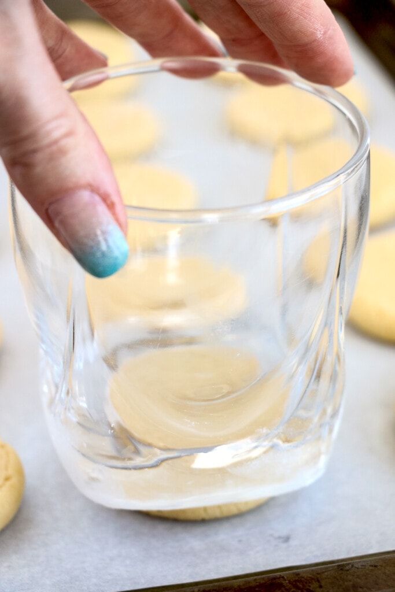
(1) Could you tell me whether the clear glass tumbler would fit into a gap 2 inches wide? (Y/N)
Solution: N
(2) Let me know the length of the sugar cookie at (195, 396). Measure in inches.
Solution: 1.8 inches
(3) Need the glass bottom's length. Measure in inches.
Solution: 2.6 inches
